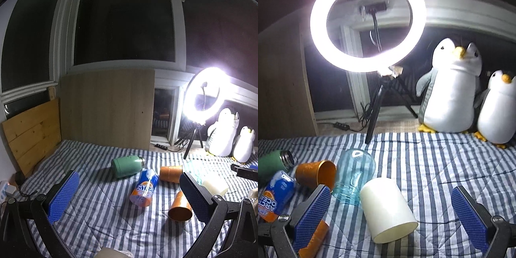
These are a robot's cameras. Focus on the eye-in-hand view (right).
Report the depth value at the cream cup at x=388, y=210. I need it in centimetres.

Approx. 19.6 cm

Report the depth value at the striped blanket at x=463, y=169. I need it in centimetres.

Approx. 31.4 cm

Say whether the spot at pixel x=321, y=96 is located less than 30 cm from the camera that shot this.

No

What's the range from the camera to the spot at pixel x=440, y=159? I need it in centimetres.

Approx. 35.4 cm

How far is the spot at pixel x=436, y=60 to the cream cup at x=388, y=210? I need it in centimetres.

Approx. 38.9 cm

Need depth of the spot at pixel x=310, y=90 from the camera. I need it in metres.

Approx. 0.563 m

